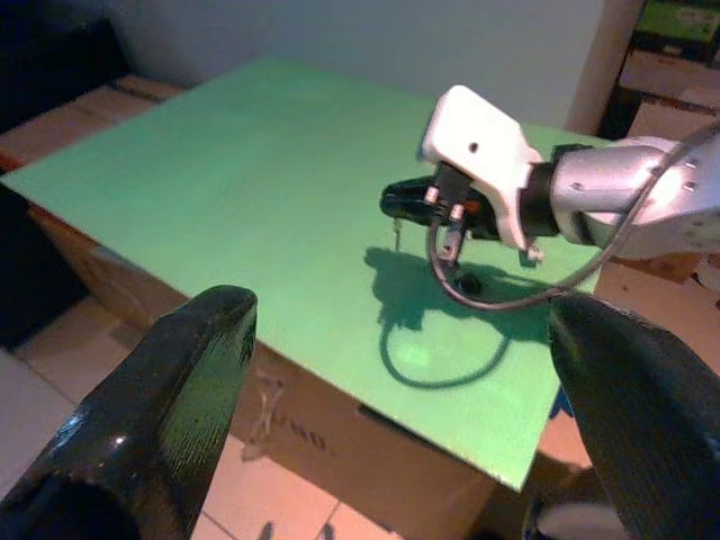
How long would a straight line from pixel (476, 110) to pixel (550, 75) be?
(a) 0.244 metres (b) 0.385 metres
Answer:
b
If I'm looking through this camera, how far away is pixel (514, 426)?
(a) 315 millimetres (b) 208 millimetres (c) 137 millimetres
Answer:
a
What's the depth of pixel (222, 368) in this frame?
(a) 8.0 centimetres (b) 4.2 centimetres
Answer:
a
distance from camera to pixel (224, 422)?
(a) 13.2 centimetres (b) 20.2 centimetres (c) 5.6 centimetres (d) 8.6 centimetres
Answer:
d
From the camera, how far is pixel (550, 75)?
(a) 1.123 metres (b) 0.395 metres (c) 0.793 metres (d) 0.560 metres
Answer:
d
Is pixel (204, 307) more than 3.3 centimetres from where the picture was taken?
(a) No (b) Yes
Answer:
b
